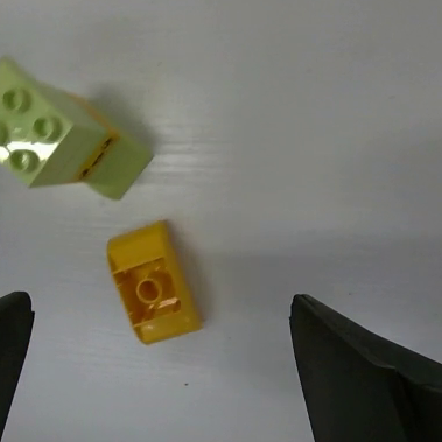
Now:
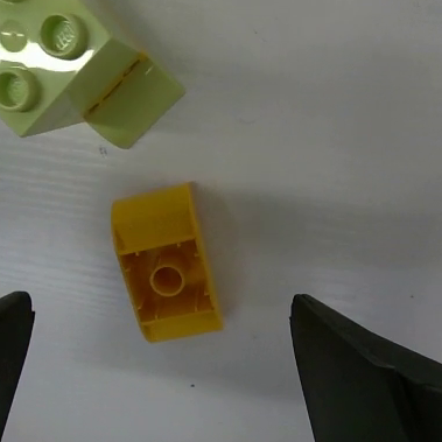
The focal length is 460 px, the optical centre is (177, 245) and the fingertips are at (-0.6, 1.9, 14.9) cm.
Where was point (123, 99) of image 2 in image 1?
[106, 165]
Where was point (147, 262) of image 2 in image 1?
[134, 279]
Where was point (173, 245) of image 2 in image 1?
[149, 263]
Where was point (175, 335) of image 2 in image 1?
[161, 334]
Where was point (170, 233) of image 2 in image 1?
[147, 254]
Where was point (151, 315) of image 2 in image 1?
[139, 318]
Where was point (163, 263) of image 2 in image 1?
[144, 278]
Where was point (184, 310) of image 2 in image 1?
[163, 313]
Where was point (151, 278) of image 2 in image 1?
[137, 289]
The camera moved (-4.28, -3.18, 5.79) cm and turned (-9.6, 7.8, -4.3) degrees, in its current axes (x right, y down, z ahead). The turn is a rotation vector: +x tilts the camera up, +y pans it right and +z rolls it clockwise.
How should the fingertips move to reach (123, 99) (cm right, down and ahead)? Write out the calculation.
Same point in image 1: (106, 165)
Lens distortion: small
With the camera's turn undone = (106, 165) rotated by (9.6, -7.8, 4.3) degrees = (45, 70)
Parallax in x = 45 - 123 = -78 px
Pixels from centre = 45 - 177 = -132 px
Depth = (focal length * move right - pixels from centre * move ahead) / parallax = (460 * (-4.28) - (-132) * 5.79) / (-78) = (-1968.8 - (-764.28)) / (-78) = -1204.52 / (-78) = 15.4 cm
Right of the camera = (x - centre x) * depth / focal length = (123 - 177) * 15.4 / 460 = -1.8 cm
Down from the camera = (y - centre y) * depth / focal length = (99 - 245) * 15.4 / 460 = -4.9 cm
Offset = (right, down, depth) - fingertips = (-1.8, -4.9, 15.4) - (-0.6, 1.9, 14.9) = (-1.2, -6.8, 0.5) cm
Between the fingers? no
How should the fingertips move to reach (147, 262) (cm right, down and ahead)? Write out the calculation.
Same point in image 1: (134, 279)
Lens distortion: small
With the camera's turn undone = (134, 279) rotated by (9.6, -7.8, 4.3) degrees = (70, 196)
Parallax in x = 70 - 147 = -77 px
Pixels from centre = 70 - 177 = -107 px
Depth = (focal length * move right - pixels from centre * move ahead) / parallax = (460 * (-4.28) - (-107) * 5.79) / (-77) = (-1968.8 - (-619.53)) / (-77) = -1349.27 / (-77) = 17.5 cm
Right of the camera = (x - centre x) * depth / focal length = (147 - 177) * 17.5 / 460 = -1.1 cm
Down from the camera = (y - centre y) * depth / focal length = (262 - 245) * 17.5 / 460 = 0.6 cm
Offset = (right, down, depth) - fingertips = (-1.1, 0.6, 17.5) - (-0.6, 1.9, 14.9) = (-0.5, -1.3, 2.6) cm
Between the fingers? no
